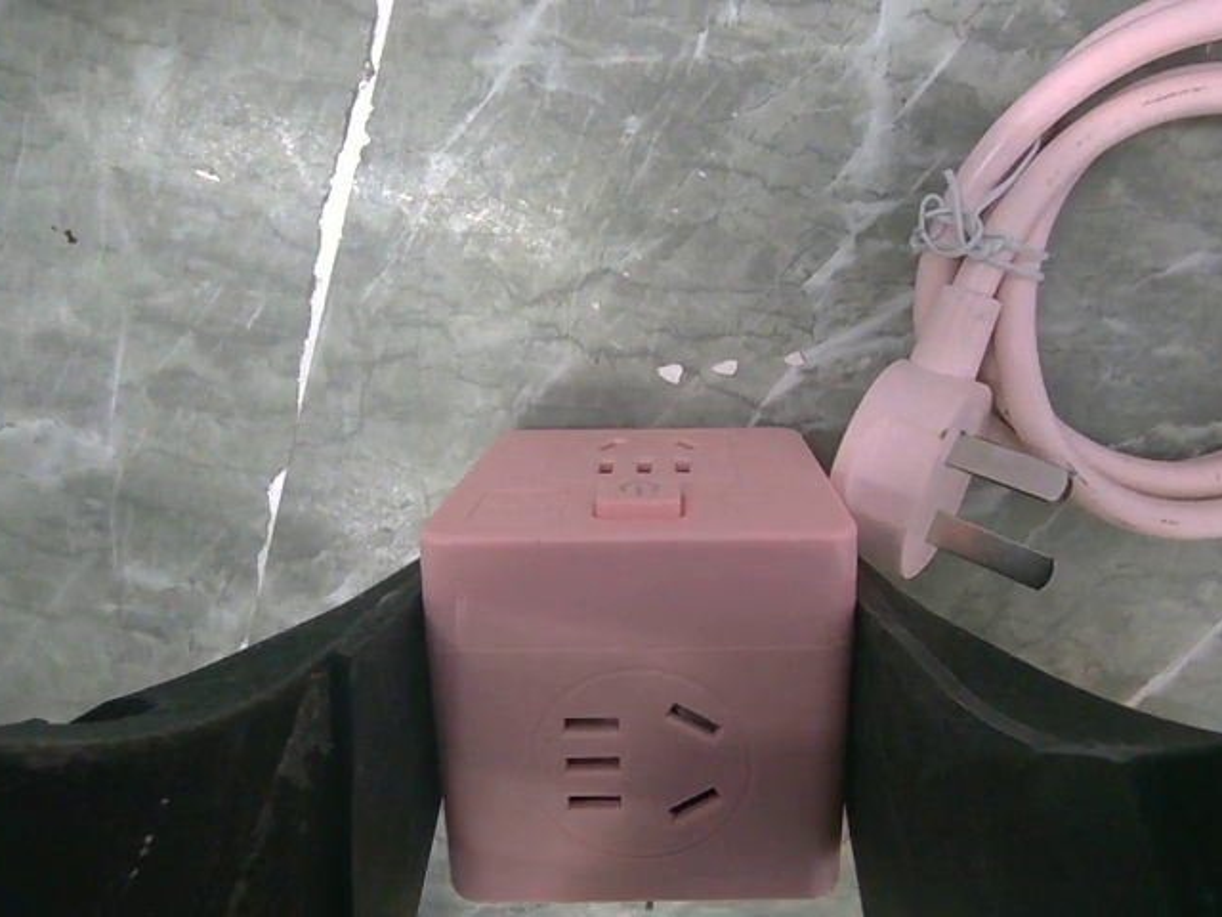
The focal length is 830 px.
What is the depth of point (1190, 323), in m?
0.161
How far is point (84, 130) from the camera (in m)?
0.152
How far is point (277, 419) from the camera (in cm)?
16.6
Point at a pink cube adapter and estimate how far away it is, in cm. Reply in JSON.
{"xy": [636, 553], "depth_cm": 10.7}
